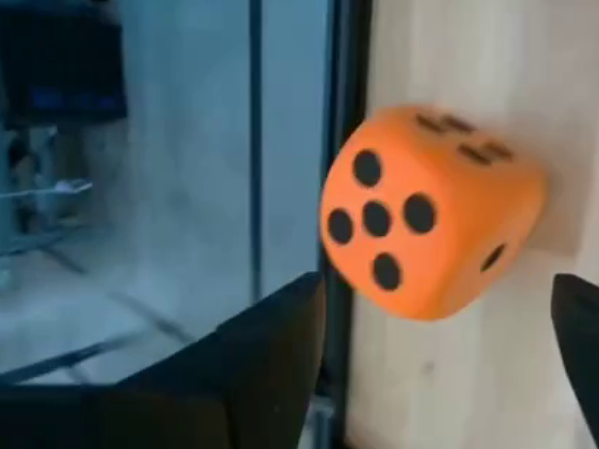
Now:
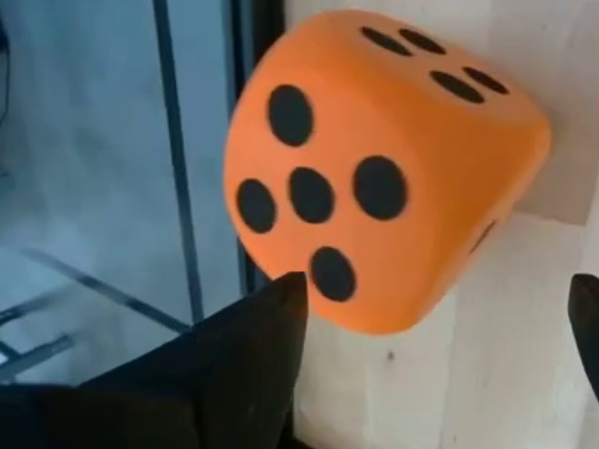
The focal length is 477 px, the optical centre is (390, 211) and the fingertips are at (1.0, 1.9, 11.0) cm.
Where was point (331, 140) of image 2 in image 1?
[392, 182]
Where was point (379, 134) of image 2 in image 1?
[422, 178]
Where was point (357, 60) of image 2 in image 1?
[411, 135]
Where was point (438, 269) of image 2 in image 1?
[457, 269]
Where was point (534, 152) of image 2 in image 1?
[529, 198]
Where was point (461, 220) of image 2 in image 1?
[473, 235]
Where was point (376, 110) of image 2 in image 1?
[421, 164]
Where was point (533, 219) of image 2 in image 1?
[538, 253]
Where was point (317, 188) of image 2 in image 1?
[381, 213]
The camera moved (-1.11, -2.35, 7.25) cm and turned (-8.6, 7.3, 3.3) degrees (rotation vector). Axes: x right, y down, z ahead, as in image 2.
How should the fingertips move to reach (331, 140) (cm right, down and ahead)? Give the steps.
Match in image 1: (392, 182)
Lens distortion: small
With the camera's turn undone = (392, 182) rotated by (8.6, -7.3, -3.3) degrees = (326, 110)
Disparity in y = 110 − 140 = -30 px
Pixels from centre = 110 − 211 = -101 px
Depth = (focal length × move down − pixels from centre × move ahead) / disparity = (477 × (-2.35) − (-101) × 7.25) / (-30) = (-1120.95 − (-732.25)) / (-30) = -388.7 / (-30) = 13.0 cm
Right of the camera = (x − centre x) × depth / focal length = (331 − 390) × 13.0 / 477 = -1.6 cm
Down from the camera = (y − centre y) × depth / focal length = (140 − 211) × 13.0 / 477 = -1.9 cm
From the fingertips = (right, down, depth) − fingertips = (-1.6, -1.9, 13.0) − (1.0, 1.9, 11.0) = (-2.6, -3.8, 2.0) cm
If I closed now, would that point be between the fingertips? no
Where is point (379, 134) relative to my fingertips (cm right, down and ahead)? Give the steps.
Match in image 1: (422, 178)
Lens distortion: small
With the camera's turn undone = (422, 178) rotated by (8.6, -7.3, -3.3) degrees = (357, 105)
Disparity in y = 105 − 134 = -29 px
Pixels from centre = 105 − 211 = -106 px
Depth = (focal length × move down − pixels from centre × move ahead) / disparity = (477 × (-2.35) − (-106) × 7.25) / (-29) = (-1120.95 − (-768.5)) / (-29) = -352.45 / (-29) = 12.2 cm
Right of the camera = (x − centre x) × depth / focal length = (379 − 390) × 12.2 / 477 = -0.3 cm
Down from the camera = (y − centre y) × depth / focal length = (134 − 211) × 12.2 / 477 = -2.0 cm
From the fingertips = (right, down, depth) − fingertips = (-0.3, -2.0, 12.2) − (1.0, 1.9, 11.0) = (-1.3, -3.9, 1.2) cm
If I closed now, would that point be between the fingertips? no
